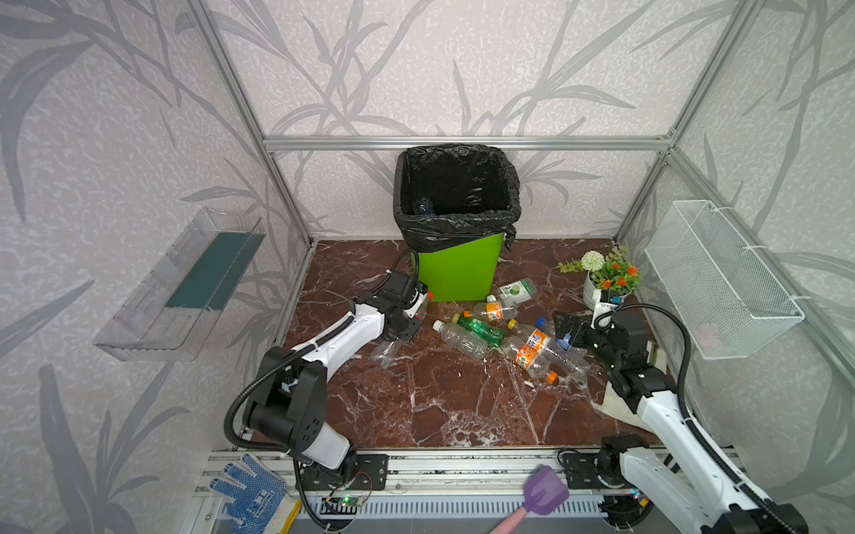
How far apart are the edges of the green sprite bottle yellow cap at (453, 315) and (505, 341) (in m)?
0.17
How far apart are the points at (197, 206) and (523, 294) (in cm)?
88.7
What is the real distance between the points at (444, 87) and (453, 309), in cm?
63.6
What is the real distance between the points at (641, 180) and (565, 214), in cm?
25.8
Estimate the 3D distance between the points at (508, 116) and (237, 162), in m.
0.76
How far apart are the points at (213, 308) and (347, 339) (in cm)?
29.7
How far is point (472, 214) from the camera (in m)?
0.76
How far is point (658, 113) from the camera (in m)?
0.93
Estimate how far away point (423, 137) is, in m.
0.97
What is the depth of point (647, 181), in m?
1.07
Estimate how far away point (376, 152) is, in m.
1.02
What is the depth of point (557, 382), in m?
0.89
